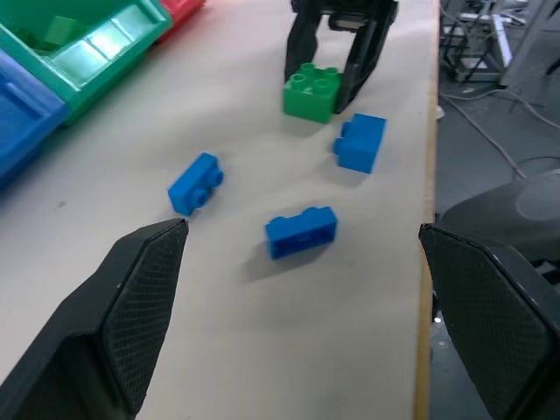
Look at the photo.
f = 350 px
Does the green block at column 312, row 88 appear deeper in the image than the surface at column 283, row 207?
yep
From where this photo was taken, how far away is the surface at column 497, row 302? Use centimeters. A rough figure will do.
7 cm
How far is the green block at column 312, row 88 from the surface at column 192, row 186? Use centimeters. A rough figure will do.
10 cm
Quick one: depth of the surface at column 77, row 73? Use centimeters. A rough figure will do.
21 cm
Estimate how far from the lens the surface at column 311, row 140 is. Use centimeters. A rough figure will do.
21 cm
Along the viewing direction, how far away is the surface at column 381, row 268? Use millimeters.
155 mm
